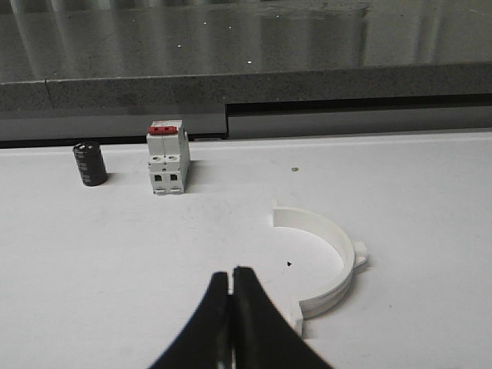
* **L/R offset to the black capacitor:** Left by 17cm.
